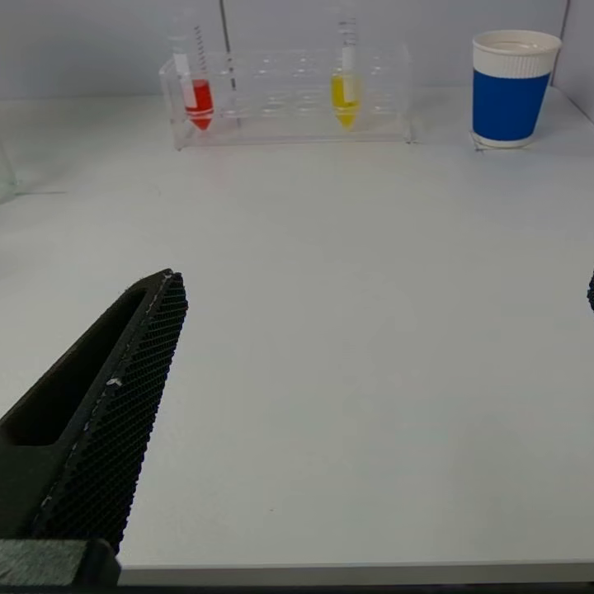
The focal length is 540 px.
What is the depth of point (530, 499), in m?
0.228
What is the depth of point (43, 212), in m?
0.441
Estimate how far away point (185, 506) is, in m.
0.230
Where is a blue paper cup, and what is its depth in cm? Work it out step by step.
Pixel: (516, 54)
Edges: (474, 88), (545, 89)
Size in pixels = √((545 - 474)² + (89 - 88)²) = 71 px
Physical size ≈ 6.3 cm
Distance from the camera = focal length · physical size / size in pixels = 540 · 6.3 / 71 = 47.9 cm
